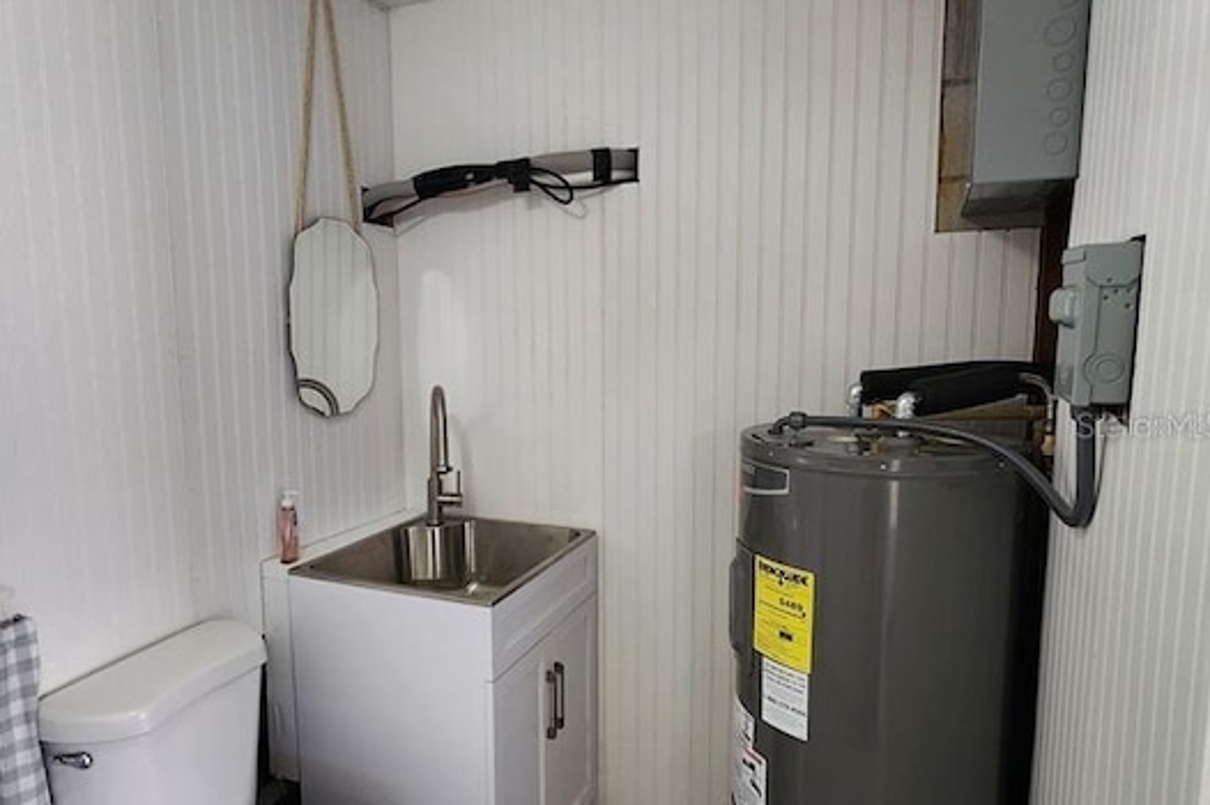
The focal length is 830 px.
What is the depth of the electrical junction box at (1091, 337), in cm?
103.5
